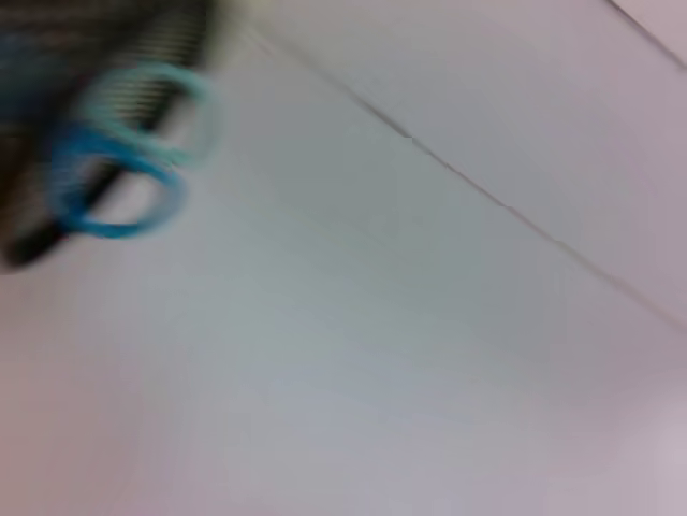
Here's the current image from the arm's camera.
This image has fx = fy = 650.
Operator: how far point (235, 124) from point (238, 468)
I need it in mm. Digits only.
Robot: 215
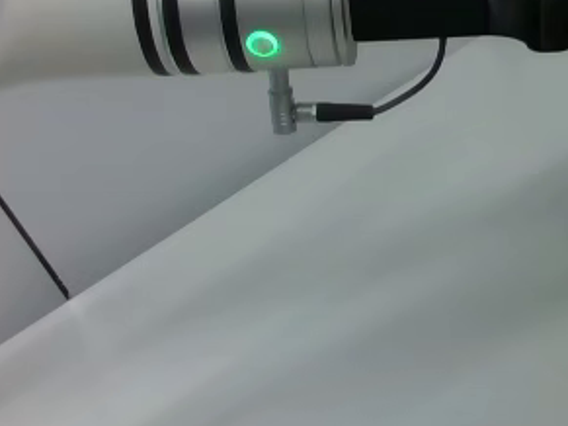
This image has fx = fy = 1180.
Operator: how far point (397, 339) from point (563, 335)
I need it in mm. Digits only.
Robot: 100
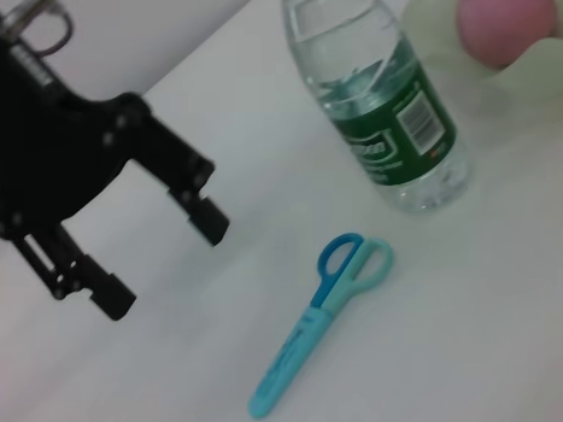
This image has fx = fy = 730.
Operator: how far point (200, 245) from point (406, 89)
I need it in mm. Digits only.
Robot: 229
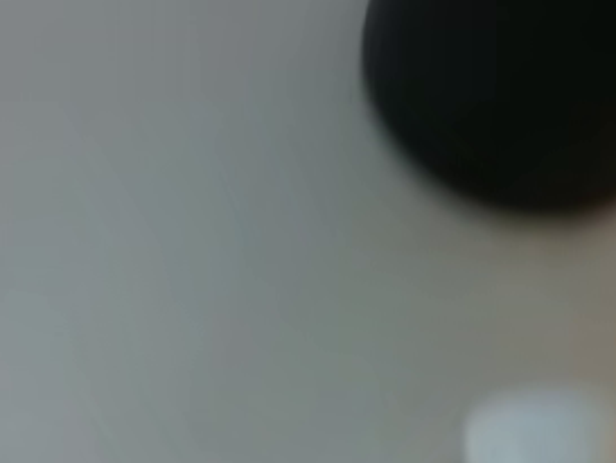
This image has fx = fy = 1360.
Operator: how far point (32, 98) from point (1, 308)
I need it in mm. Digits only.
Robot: 48
